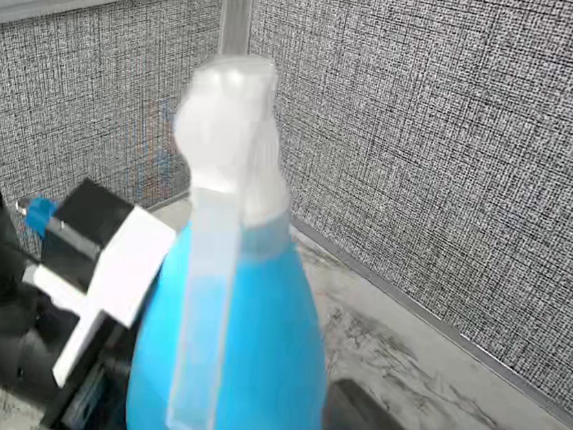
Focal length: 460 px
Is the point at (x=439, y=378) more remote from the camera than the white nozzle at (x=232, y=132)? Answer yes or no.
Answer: Yes.
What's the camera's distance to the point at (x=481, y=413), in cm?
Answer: The camera is 70.0 cm from the point at (x=481, y=413).
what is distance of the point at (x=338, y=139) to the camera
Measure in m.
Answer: 0.816 m, roughly.
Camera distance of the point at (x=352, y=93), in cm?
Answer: Approximately 77.1 cm.
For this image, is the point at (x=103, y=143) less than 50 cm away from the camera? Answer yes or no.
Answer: No.
